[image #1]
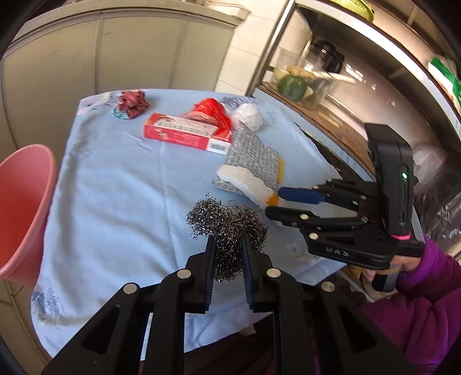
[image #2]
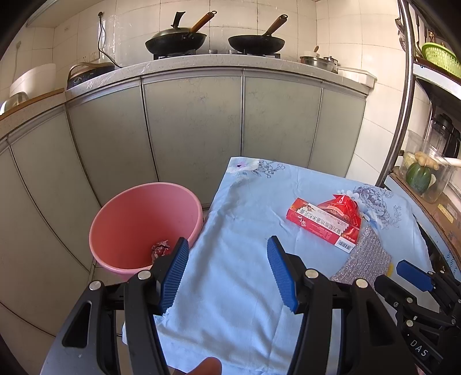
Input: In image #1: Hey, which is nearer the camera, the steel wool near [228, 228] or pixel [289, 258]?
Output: the steel wool near [228, 228]
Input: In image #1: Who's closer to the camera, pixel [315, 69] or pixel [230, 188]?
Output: pixel [230, 188]
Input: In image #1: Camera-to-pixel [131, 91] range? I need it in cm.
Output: ~24.3cm
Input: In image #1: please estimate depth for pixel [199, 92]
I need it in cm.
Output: ~36.9cm
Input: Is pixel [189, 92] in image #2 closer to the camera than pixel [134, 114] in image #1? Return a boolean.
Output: false
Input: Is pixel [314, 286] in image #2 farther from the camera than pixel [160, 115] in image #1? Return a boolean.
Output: false
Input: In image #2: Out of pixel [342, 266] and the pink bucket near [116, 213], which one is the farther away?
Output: the pink bucket near [116, 213]
